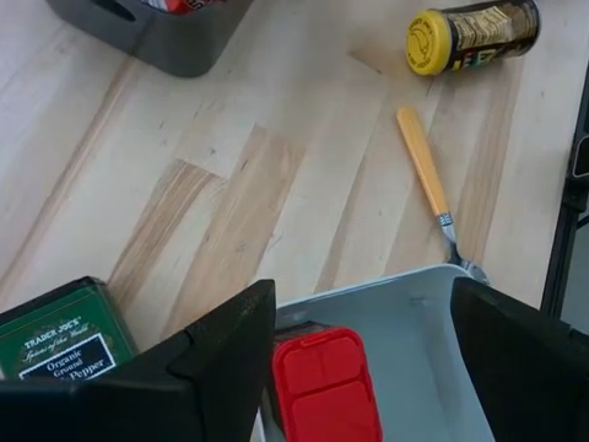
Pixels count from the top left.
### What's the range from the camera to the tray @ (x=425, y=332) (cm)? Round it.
~29 cm

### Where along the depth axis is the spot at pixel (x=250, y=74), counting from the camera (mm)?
~314 mm

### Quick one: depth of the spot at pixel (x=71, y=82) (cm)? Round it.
~29 cm

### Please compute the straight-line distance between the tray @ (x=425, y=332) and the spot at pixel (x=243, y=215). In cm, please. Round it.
~16 cm

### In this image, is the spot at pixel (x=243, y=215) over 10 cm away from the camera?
Yep

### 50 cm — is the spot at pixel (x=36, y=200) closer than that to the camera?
Yep

